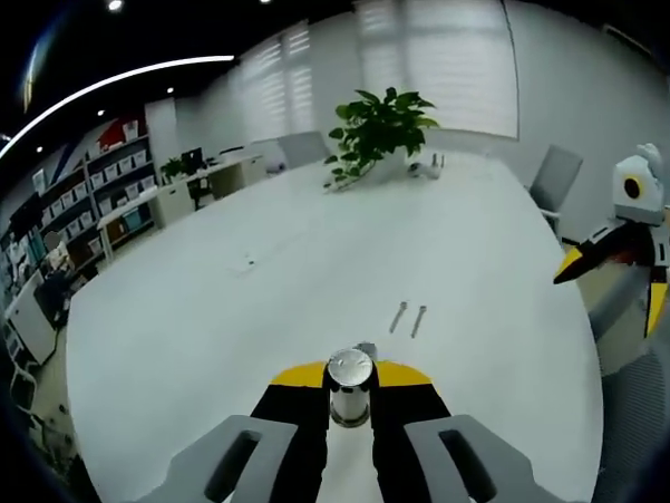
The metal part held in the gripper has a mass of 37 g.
In this image, which is closer: the held pin at (351, 386) or pixel (260, 317)? Tell me briefly.
The held pin at (351, 386) is the nearer one.
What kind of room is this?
It looks like an office or workroom with a large white table, chairs and shelves.
Which is closer to where the photo was taken from, pixel (300, 205) or pixel (235, 78)? Tell me briefly.
The closer one is pixel (300, 205).
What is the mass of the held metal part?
37 g
For this photo, is pixel (156, 283) or pixel (414, 104) closer to the camera? Tell me briefly.
Pixel (156, 283) is closer to the camera.
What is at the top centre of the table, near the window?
It is a leafy green plant.
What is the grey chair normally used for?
It is normally used for sitting on.
The point at (417, 321) vs pixel (345, 108), which is nearer the lens? Tell me briefly.
The point at (417, 321) sits closer.
